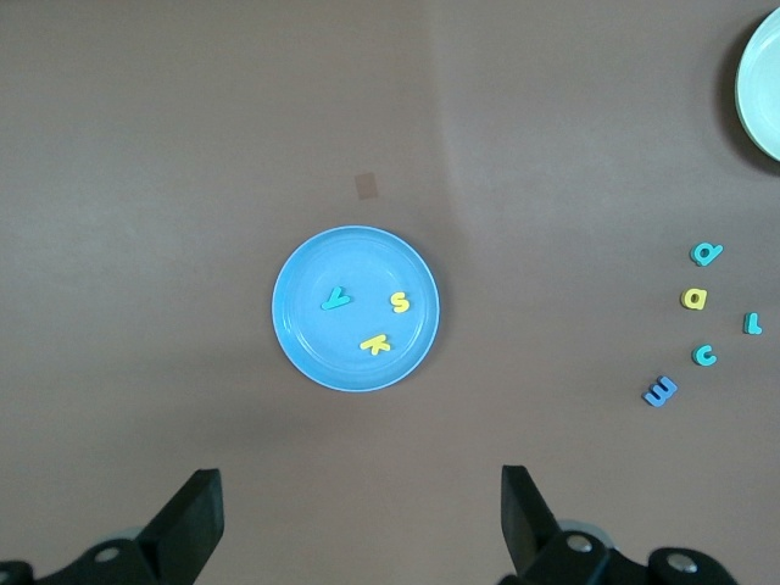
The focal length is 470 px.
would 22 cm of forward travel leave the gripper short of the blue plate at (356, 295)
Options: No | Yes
Yes

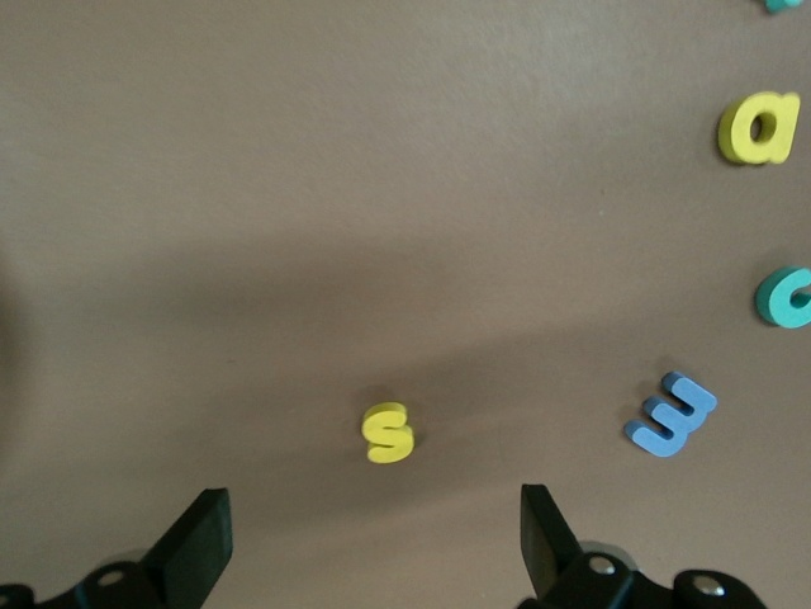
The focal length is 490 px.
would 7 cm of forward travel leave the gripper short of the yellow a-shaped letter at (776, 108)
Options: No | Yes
No

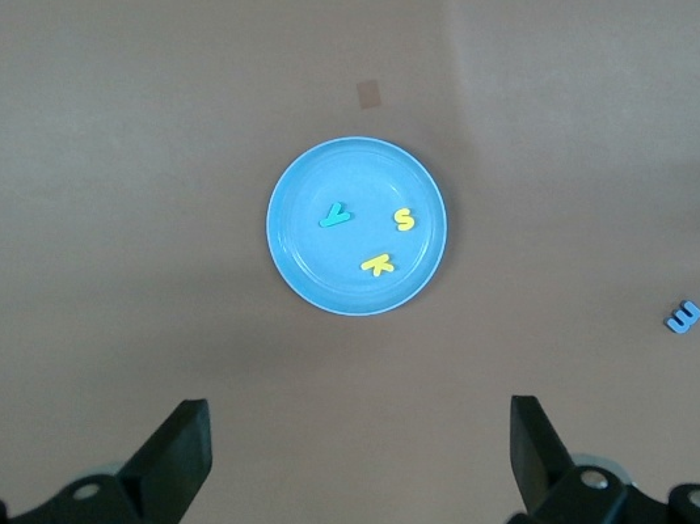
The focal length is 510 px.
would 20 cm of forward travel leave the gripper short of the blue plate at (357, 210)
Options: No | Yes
Yes

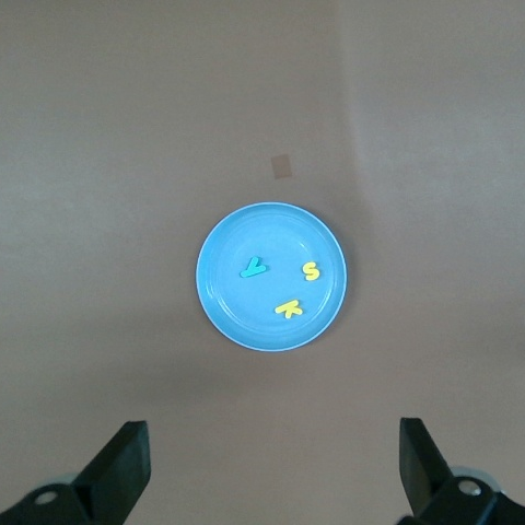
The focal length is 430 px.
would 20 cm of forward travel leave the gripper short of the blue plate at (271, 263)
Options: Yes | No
Yes

